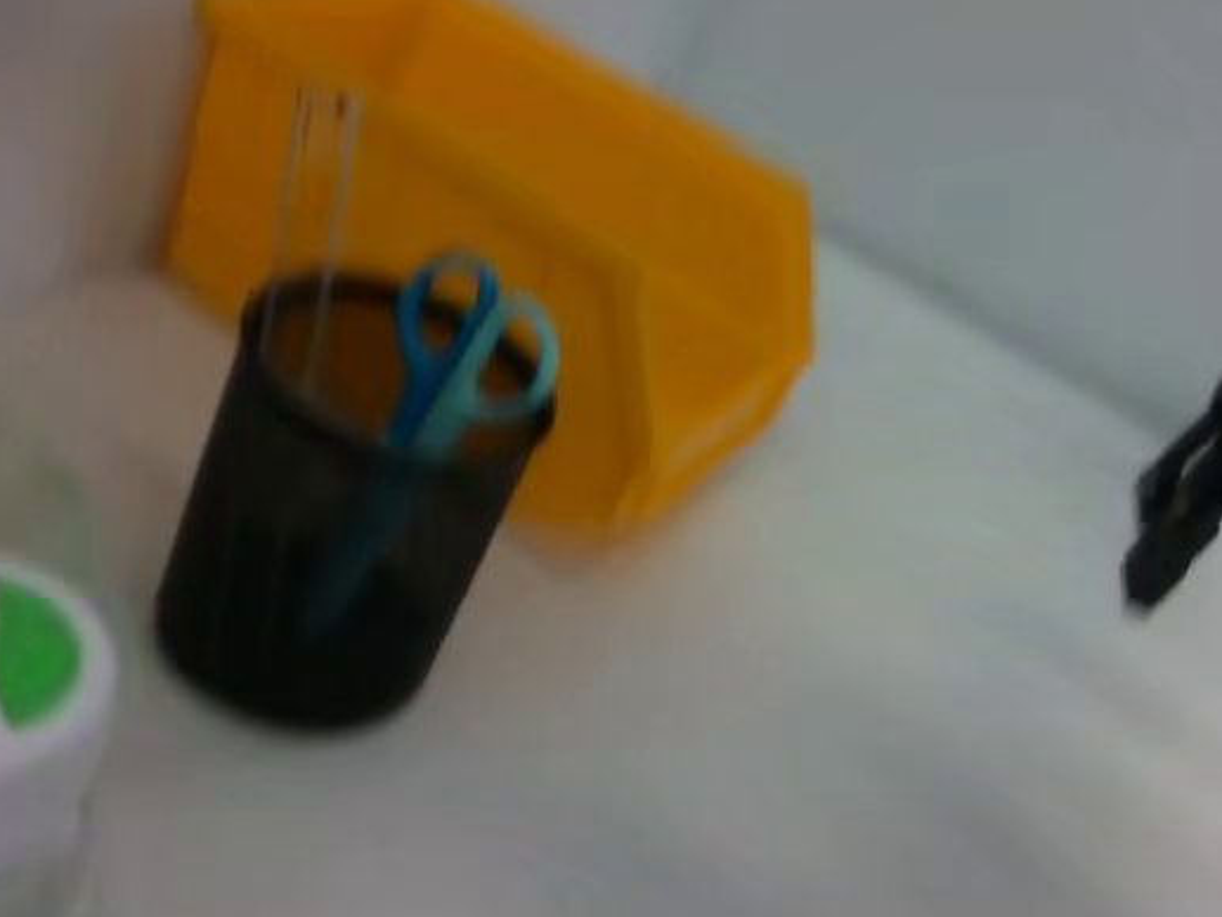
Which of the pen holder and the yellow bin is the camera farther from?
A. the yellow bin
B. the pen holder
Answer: A.
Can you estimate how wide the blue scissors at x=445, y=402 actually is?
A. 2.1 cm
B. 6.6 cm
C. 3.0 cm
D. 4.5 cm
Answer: D.
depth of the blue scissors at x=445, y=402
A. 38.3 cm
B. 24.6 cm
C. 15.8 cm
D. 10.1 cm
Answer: A.
